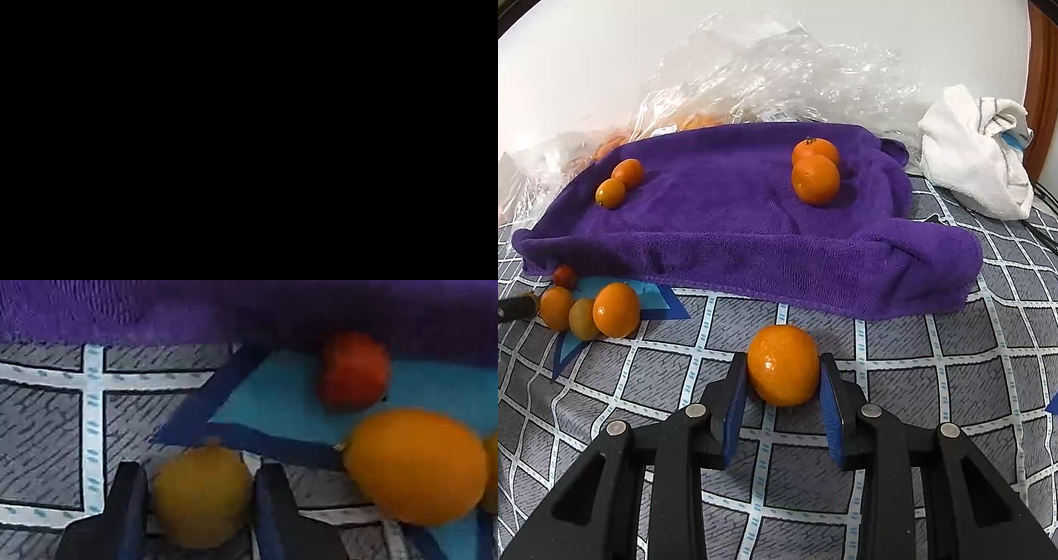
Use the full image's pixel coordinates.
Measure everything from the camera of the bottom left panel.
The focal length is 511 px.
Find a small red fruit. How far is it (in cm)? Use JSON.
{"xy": [354, 369], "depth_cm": 13.4}
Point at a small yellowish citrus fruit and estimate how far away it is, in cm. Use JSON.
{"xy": [203, 496], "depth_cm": 11.0}
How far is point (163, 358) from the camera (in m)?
0.145
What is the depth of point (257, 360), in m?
0.148
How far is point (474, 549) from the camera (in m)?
0.133
